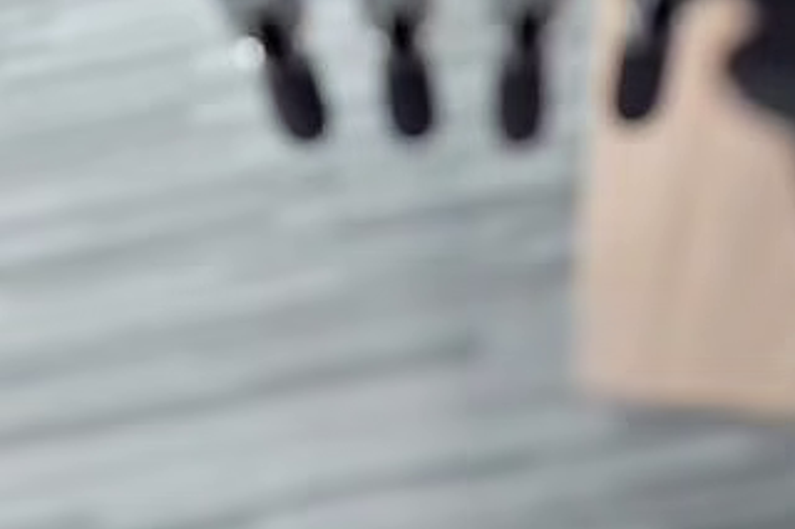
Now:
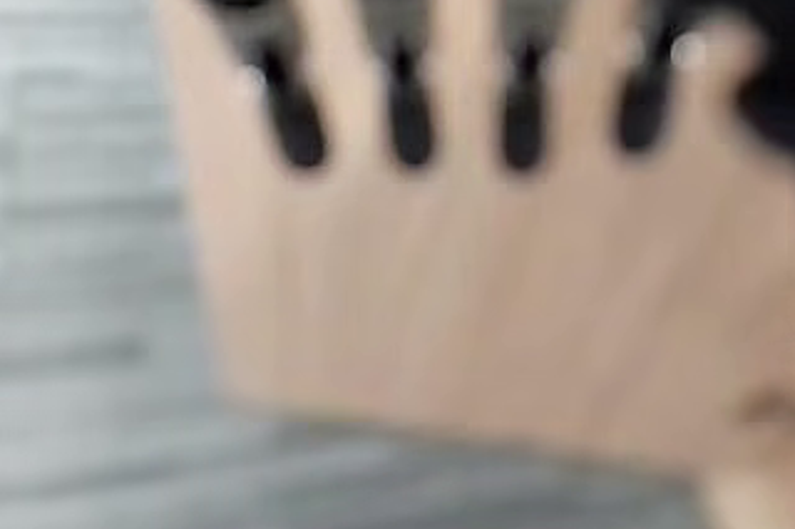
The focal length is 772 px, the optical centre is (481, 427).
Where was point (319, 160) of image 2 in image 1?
on the gripper
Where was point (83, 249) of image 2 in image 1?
[416, 255]
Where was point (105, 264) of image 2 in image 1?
[437, 267]
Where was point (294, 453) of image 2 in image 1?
[648, 443]
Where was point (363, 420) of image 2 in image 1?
[723, 407]
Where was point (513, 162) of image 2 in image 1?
on the gripper
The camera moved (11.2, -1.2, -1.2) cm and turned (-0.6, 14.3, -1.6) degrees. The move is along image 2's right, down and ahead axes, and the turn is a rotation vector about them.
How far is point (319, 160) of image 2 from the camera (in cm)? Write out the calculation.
In image 1: it moves with the camera, so can't triangulate
Estimated depth ~ 15.1 cm
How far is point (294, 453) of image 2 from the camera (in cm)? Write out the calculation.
In image 1: (648, 443)
Lens distortion: small
Corrected for the turn = (648, 443) rotated by (0.6, -14.3, 1.6) degrees = (452, 437)
Parallax in x = 452 - 294 = 158 px
Pixels from centre = 452 - 481 = -29 px
Depth = (focal length * move right - pixels from centre * move ahead) / parallax = (772 * 11.2 - (-29) * (-1.2)) / 158 = (8646.4 - 34.8) / 158 = 8611.6 / 158 = 54.5 cm
